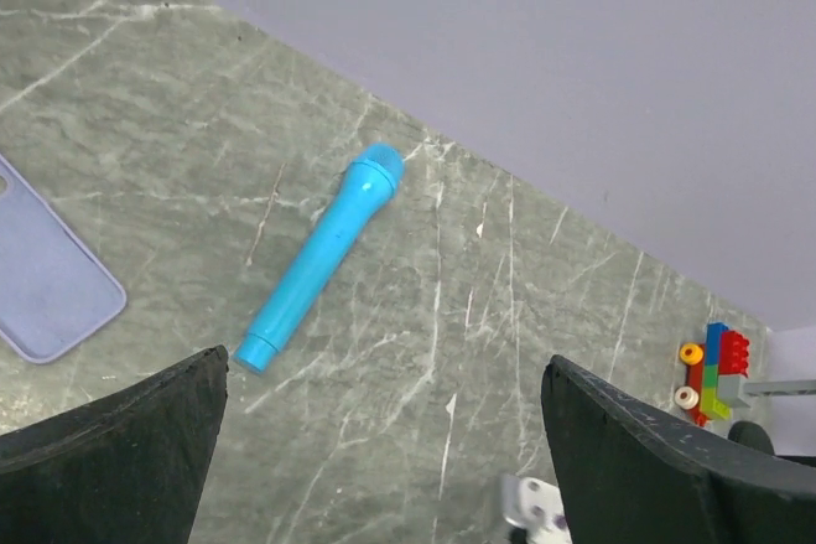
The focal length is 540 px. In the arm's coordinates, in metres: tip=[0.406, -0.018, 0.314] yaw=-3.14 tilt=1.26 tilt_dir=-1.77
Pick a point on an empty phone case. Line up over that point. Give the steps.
Empty phone case: at (0, 248)
Where the gripper would land: (182, 431)
Gap right in the image: about -0.133 m
Gap up in the image: about 0.111 m
Image right, in the arm's axes = (cos(yaw), sin(yaw)) = (cos(-3.14), sin(-3.14)) = (-1.000, -0.002)
Image up, in the arm's axes = (-sin(yaw), cos(yaw)) = (0.002, -1.000)
Move = gap right * image right + gap up * image up = -0.133 * (-1.000, -0.002) + 0.111 * (0.002, -1.000) = (0.133, -0.111) m
New position = tip + move = (0.406, -0.018) + (0.133, -0.111) = (0.539, -0.129) m
Length of the move = sqrt(0.133^2 + (-0.111)^2) = 0.173 m
Lined up before the move (within 0.02 m)? 0.173 >= 0.02, so no
